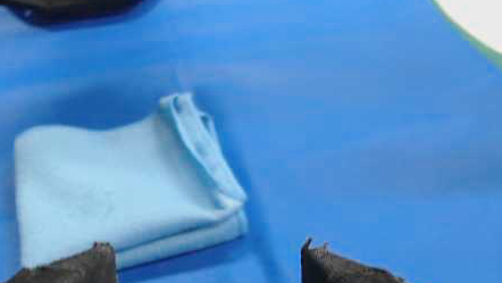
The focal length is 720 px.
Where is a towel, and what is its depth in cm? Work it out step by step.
Pixel: (148, 186)
Opposite edges: (17, 212), (226, 163)
Size in the image = √((226 - 17)² + (212 - 163)²) = 215 px
Real size ≈ 14.5 cm
Depth = focal length × real size / size in the image = 720 × 14.5 / 215 = 48.6 cm
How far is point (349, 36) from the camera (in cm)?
65.3
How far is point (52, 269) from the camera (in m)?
0.14
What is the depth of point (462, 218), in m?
0.46
